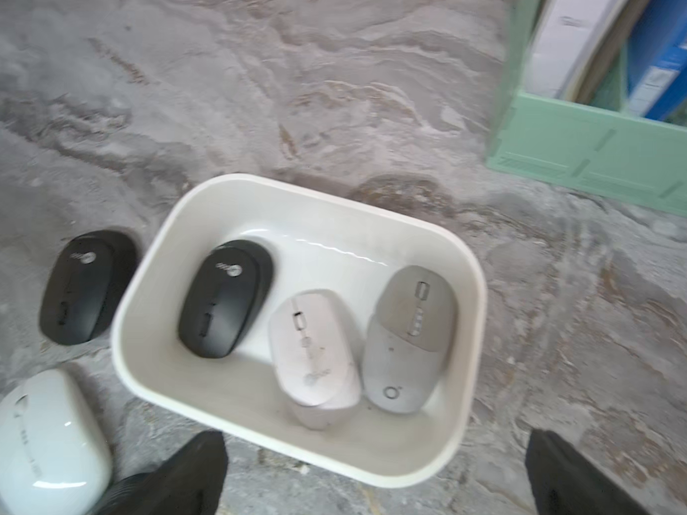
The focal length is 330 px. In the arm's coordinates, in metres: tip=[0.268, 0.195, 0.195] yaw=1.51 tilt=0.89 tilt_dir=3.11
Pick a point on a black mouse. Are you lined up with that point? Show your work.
Black mouse: at (233, 277)
Going straight down, the gripper lands at: (387, 431)
Error right in the image ≈ -0.126 m
Error up in the image ≈ 0.106 m
Image right, in the arm's axes = (cos(yaw), sin(yaw)) = (cos(1.51), sin(1.51)) = (0.061, 0.998)
Image up, in the arm's axes = (-sin(yaw), cos(yaw)) = (-0.998, 0.061)
Move = error right × image right + error up × image up = -0.126 × (0.061, 0.998) + 0.106 × (-0.998, 0.061) = (-0.113, -0.119) m
New position = tip + move = (0.268, 0.195) + (-0.113, -0.119) = (0.155, 0.076) m
Distance to move = √((-0.113)² + (-0.119)²) = 0.164 m
Lined up (within 0.02 m)? 0.164 ≥ 0.02, so no
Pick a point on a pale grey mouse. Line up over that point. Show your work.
Pale grey mouse: at (416, 310)
Going straight down, the gripper lands at: (387, 431)
Error right in the image ≈ 0.023 m
Error up in the image ≈ 0.081 m
Image right, in the arm's axes = (cos(yaw), sin(yaw)) = (cos(1.51), sin(1.51)) = (0.061, 0.998)
Image up, in the arm's axes = (-sin(yaw), cos(yaw)) = (-0.998, 0.061)
Move = error right × image right + error up × image up = 0.023 × (0.061, 0.998) + 0.081 × (-0.998, 0.061) = (-0.079, 0.028) m
New position = tip + move = (0.268, 0.195) + (-0.079, 0.028) = (0.189, 0.223) m
Distance to move = √((-0.079)² + 0.028²) = 0.084 m
Lined up before moving (within 0.02 m)? 0.084 ≥ 0.02, so no
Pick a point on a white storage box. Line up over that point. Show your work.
White storage box: at (340, 244)
Going straight down, the gripper lands at: (387, 431)
Error right in the image ≈ -0.045 m
Error up in the image ≈ 0.149 m
Image right, in the arm's axes = (cos(yaw), sin(yaw)) = (cos(1.51), sin(1.51)) = (0.061, 0.998)
Image up, in the arm's axes = (-sin(yaw), cos(yaw)) = (-0.998, 0.061)
Move = error right × image right + error up × image up = -0.045 × (0.061, 0.998) + 0.149 × (-0.998, 0.061) = (-0.151, -0.036) m
New position = tip + move = (0.268, 0.195) + (-0.151, -0.036) = (0.117, 0.159) m
Distance to move = √((-0.151)² + (-0.036)²) = 0.155 m
Lined up before moving (within 0.02 m)? 0.155 ≥ 0.02, so no
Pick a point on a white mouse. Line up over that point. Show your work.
White mouse: at (47, 451)
Going straight down, the gripper lands at: (387, 431)
Error right in the image ≈ -0.249 m
Error up in the image ≈ -0.016 m
Image right, in the arm's axes = (cos(yaw), sin(yaw)) = (cos(1.51), sin(1.51)) = (0.061, 0.998)
Image up, in the arm's axes = (-sin(yaw), cos(yaw)) = (-0.998, 0.061)
Move = error right × image right + error up × image up = -0.249 × (0.061, 0.998) + (-0.016) × (-0.998, 0.061) = (0.001, -0.249) m
New position = tip + move = (0.268, 0.195) + (0.001, -0.249) = (0.269, -0.054) m
Distance to move = √(0.001² + (-0.249)²) = 0.249 m
Lined up before moving (within 0.02 m)? 0.249 ≥ 0.02, so no
